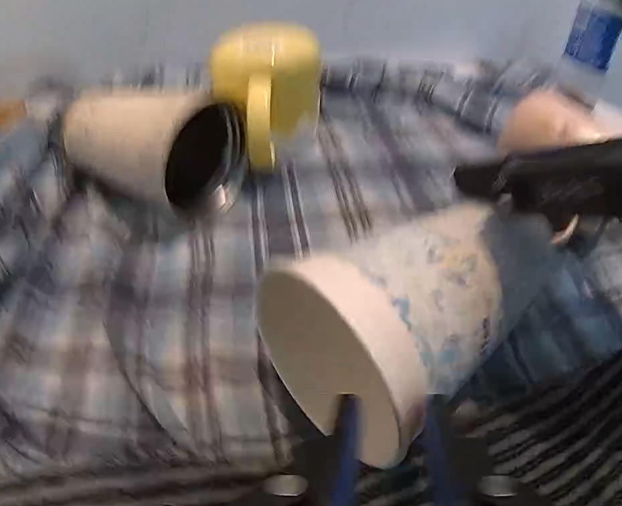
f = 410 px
From the camera, how far is the tipped paper cup at (385, 309)?
a) 403 mm b) 117 mm c) 267 mm d) 177 mm
Answer:
b) 117 mm
Say the depth of point (219, 493).
a) 69 mm b) 121 mm c) 377 mm d) 214 mm
Answer:
b) 121 mm
Point (503, 195): less than 100 mm from camera?
a) Yes b) No
Answer:
b) No
